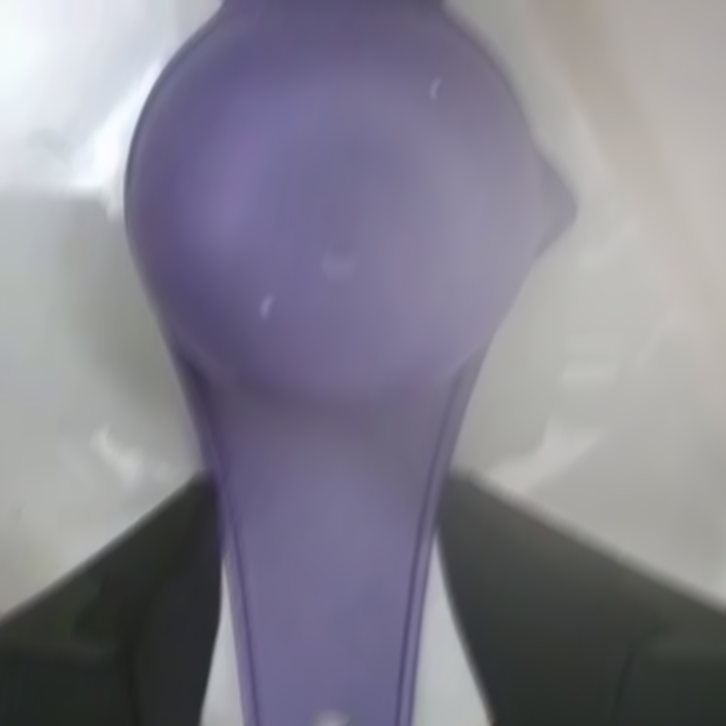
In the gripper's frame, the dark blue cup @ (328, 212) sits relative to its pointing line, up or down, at 2 inches up.
